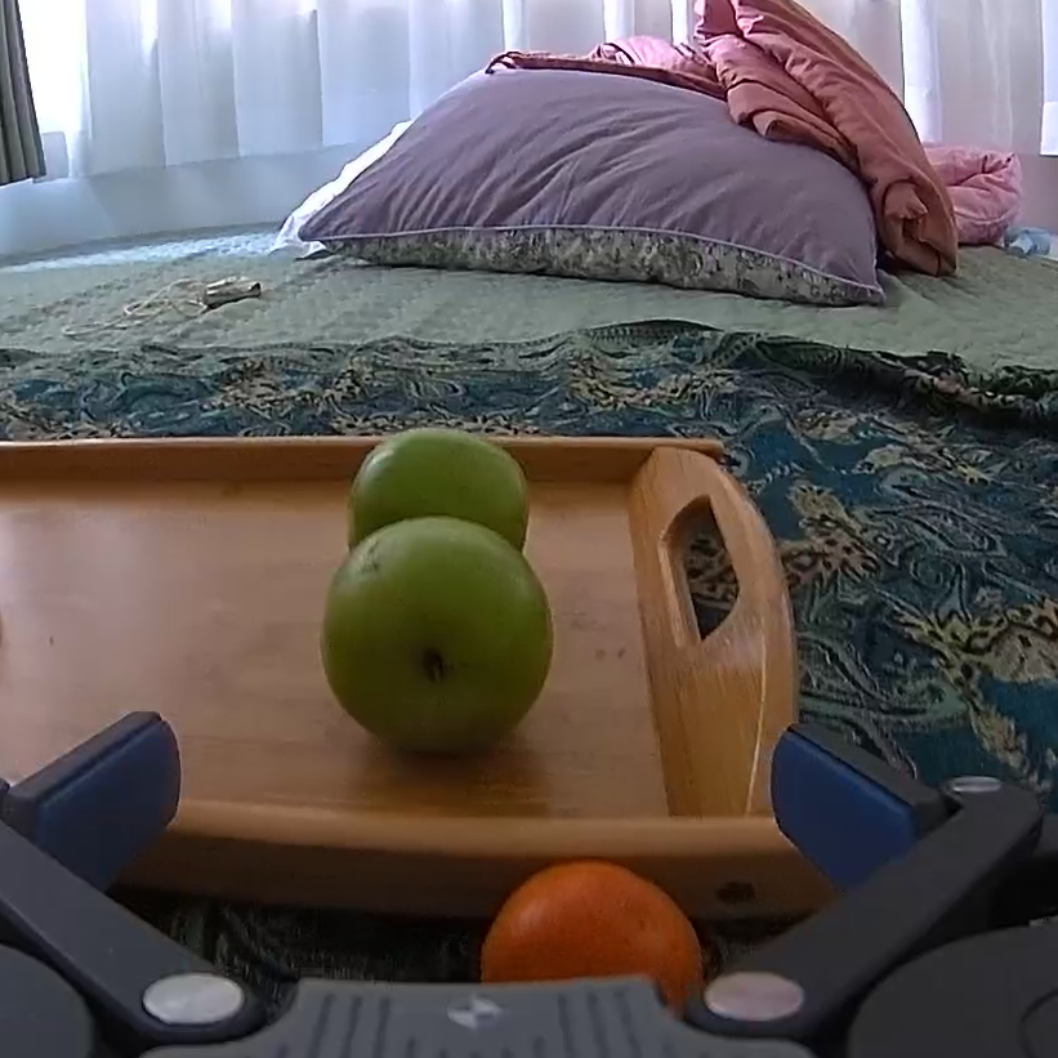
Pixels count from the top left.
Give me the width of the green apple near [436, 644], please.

2.1 inches

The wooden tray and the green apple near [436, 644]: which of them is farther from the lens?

The wooden tray

